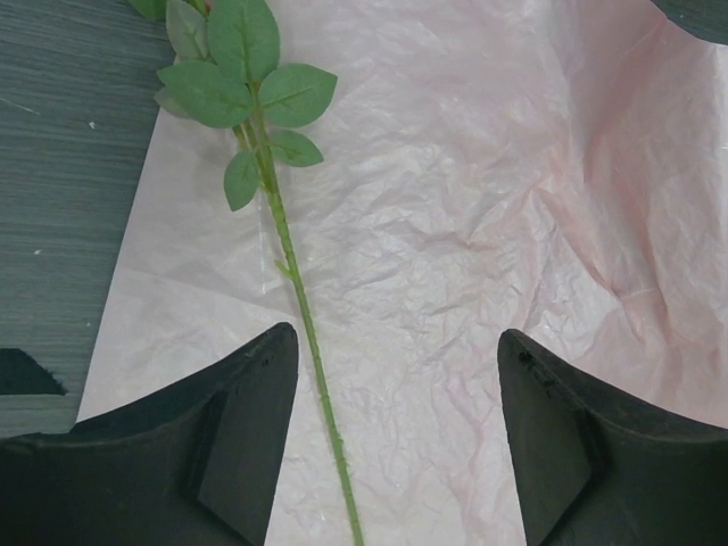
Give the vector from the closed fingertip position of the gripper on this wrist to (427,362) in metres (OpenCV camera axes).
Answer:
(0.034, 0.042, 0.184)

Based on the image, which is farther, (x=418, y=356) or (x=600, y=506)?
(x=418, y=356)

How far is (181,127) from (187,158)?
0.016 meters

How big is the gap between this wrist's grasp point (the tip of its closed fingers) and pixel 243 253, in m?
0.168

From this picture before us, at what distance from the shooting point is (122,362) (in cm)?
28.2

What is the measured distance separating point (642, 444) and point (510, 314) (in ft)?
0.974

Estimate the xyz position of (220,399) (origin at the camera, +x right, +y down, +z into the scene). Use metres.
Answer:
(-0.025, 0.022, 0.089)

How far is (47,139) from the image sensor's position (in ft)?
0.862

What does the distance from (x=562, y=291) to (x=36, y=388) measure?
331 millimetres

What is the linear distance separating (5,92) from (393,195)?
207 millimetres

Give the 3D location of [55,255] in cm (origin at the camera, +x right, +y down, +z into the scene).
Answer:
(-16.2, -0.9, 27.2)

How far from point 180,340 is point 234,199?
94 millimetres

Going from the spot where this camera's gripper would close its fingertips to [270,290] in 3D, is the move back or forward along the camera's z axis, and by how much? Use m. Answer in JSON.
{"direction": "forward", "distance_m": 0.151}

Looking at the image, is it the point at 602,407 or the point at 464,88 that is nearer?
the point at 602,407

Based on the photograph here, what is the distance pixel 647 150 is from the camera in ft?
0.926

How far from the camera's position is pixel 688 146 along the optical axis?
0.261 m

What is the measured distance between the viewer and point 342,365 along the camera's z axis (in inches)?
12.54

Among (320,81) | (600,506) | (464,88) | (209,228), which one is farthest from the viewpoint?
(464,88)

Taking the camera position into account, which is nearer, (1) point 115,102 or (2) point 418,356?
(1) point 115,102

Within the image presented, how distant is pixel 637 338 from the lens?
1.170ft

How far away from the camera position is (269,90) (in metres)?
0.258

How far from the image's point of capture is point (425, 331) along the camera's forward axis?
12.99 inches

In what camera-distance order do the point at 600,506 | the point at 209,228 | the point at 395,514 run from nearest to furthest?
the point at 600,506
the point at 209,228
the point at 395,514

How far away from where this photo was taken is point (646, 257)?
32.1 cm

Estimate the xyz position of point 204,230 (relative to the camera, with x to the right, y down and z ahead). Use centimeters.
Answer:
(-9.0, -2.4, 28.7)

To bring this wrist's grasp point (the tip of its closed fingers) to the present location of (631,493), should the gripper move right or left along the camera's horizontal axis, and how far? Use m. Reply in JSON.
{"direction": "right", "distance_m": 0.024}

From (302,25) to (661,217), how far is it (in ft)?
0.811
